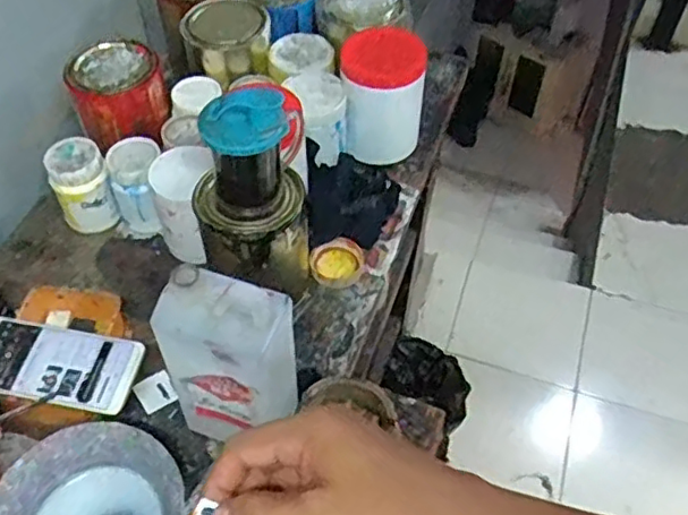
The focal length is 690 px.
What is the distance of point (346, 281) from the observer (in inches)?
30.34

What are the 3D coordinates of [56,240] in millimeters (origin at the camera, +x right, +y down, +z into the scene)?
(-341, -20, 804)

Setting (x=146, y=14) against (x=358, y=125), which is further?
(x=146, y=14)

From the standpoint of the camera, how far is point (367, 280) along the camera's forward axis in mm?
778

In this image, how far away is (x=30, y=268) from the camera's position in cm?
77.8

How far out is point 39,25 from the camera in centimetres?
90.8

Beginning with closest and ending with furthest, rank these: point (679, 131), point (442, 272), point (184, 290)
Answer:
point (184, 290), point (442, 272), point (679, 131)

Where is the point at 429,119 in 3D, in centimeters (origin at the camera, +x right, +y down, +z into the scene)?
(11.5, -18.8, 93.9)

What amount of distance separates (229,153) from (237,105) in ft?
0.137

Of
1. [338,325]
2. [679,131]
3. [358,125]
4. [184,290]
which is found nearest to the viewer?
[184,290]

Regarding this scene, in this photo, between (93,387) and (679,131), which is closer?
(93,387)

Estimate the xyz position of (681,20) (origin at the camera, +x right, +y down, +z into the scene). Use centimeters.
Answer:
(110.2, -77.4, 228.7)

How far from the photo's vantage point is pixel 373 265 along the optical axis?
0.799 metres

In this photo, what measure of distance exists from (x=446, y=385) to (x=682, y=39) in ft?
5.400

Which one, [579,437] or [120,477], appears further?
[579,437]

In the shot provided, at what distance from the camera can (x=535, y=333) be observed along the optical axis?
1.595 m

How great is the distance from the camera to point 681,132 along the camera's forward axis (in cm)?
217.6

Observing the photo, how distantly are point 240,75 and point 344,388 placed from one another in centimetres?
42.4

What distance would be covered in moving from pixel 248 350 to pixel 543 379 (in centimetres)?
120.2

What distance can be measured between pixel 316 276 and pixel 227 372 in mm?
254

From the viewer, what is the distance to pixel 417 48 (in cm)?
80.2

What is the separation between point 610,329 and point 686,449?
0.308m

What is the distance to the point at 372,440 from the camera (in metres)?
0.343
